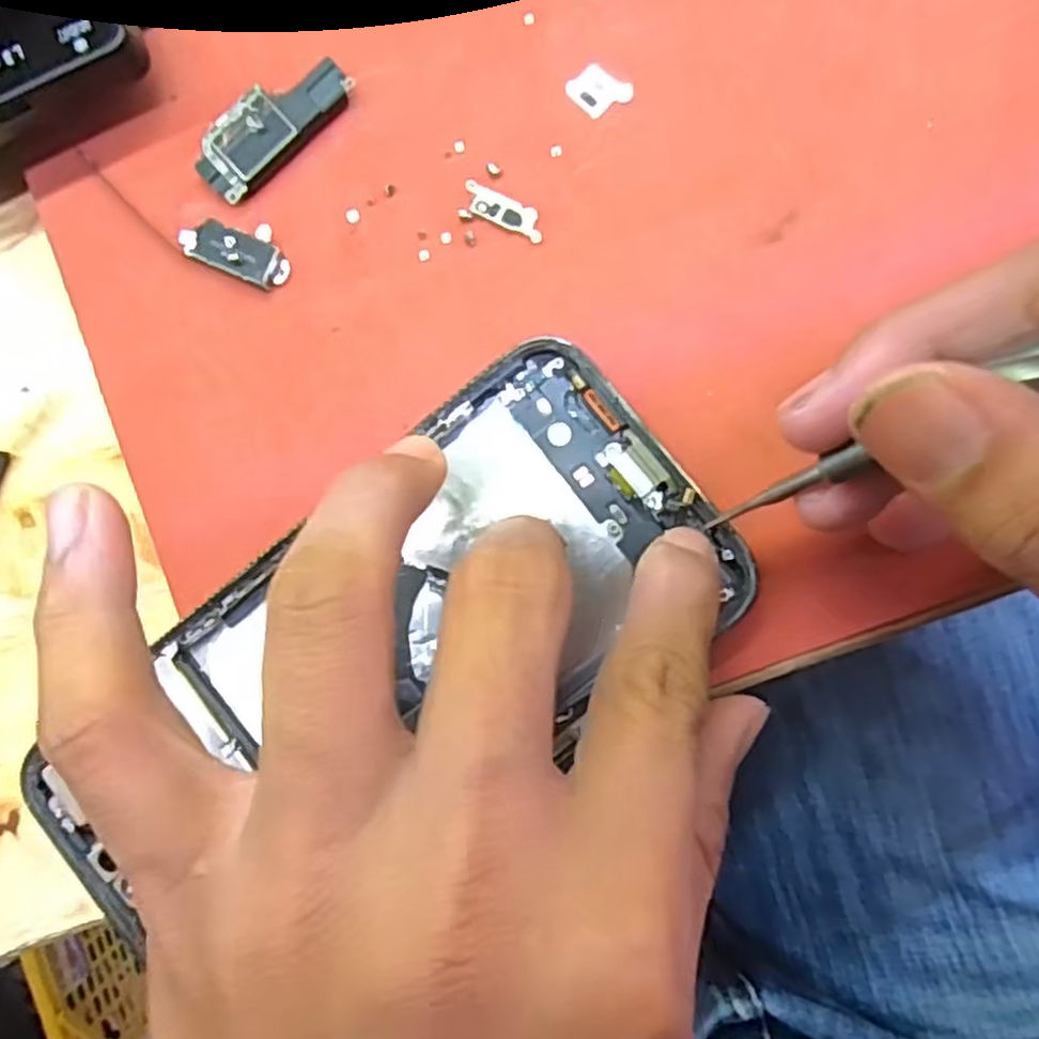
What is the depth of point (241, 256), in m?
0.176
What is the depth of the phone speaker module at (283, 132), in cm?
17.9
